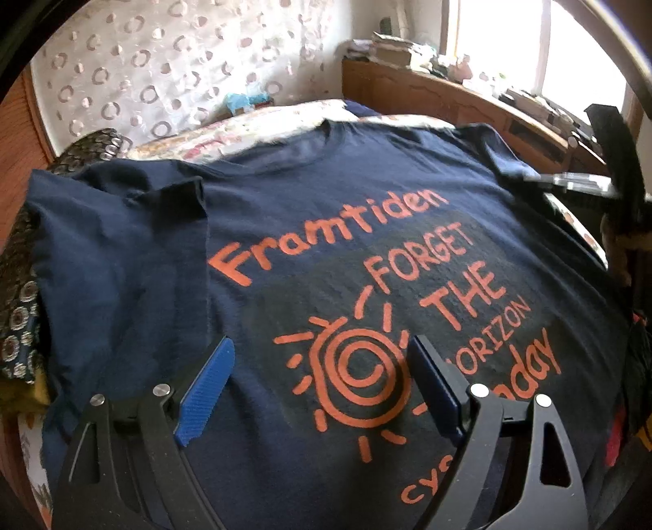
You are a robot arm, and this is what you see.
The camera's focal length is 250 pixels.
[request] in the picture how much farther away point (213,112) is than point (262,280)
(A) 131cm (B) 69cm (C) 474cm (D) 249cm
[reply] A
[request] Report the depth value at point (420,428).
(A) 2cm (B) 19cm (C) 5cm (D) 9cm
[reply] D
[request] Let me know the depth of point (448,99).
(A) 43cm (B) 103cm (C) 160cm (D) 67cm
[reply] B
